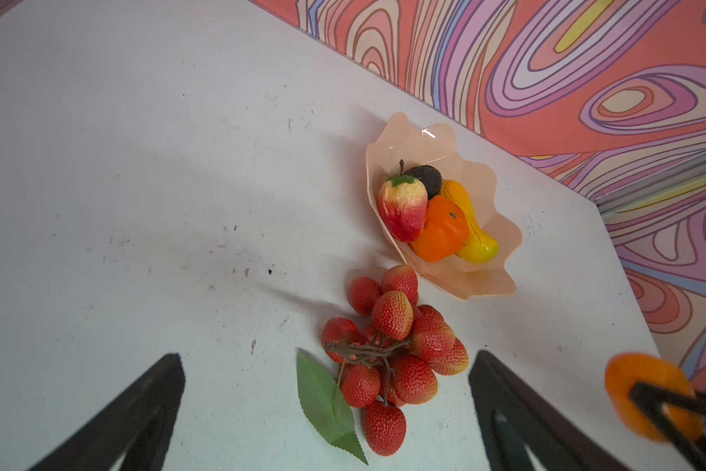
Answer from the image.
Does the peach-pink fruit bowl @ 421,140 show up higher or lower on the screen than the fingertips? higher
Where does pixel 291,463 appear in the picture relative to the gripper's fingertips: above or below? below
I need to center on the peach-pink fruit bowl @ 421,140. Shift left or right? right
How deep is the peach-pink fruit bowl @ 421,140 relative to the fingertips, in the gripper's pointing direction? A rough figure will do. ~0.37 metres
